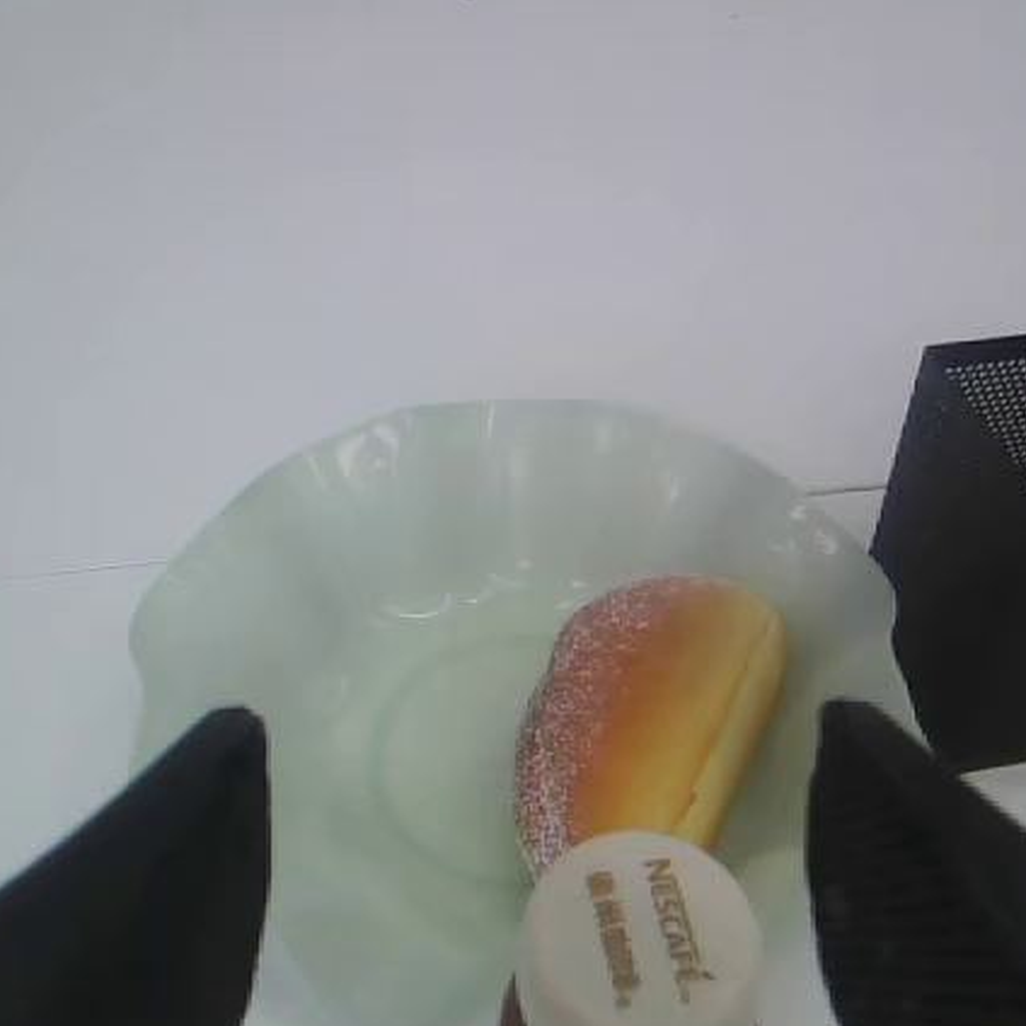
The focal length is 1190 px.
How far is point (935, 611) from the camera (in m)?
0.355
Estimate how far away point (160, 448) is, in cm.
48.1
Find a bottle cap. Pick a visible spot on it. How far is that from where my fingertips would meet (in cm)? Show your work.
Where the fingertips would meet: pixel (540, 789), depth ≈ 12.0 cm
Bottle cap: pixel (644, 937), depth ≈ 15.3 cm
Forward = object depth - fingertip depth = 15.3 - 12.0 = 3.3 cm
Right of the fingertips ≈ 1.4 cm
Down from the fingertips ≈ 2.7 cm
Straight-line distance = √(forward² + right² + down²) = √(3.3² + 1.4² + 2.7²) = 4.5 cm
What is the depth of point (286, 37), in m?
0.783
